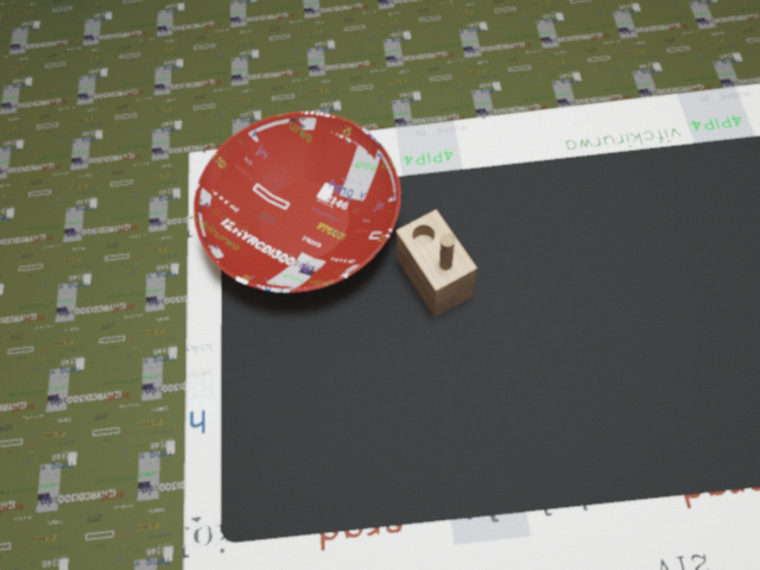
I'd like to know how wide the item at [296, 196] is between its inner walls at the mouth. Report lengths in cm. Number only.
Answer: 17.2
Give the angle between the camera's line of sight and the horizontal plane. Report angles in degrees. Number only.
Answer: 66
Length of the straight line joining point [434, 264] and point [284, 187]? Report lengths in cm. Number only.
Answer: 17.9
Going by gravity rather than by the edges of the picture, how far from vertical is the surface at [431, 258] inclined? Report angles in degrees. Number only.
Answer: 90
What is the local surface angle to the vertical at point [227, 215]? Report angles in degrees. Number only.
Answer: 51
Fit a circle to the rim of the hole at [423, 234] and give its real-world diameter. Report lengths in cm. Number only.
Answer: 1.9
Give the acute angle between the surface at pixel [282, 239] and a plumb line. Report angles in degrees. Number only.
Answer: 90
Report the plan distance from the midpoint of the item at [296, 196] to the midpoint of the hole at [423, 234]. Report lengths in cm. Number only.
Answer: 11.6
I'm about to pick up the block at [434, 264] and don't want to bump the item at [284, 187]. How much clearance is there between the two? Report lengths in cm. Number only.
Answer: 0.6
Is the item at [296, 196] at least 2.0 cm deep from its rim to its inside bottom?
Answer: Yep.
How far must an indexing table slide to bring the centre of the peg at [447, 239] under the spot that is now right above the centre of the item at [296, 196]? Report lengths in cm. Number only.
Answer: 14.3
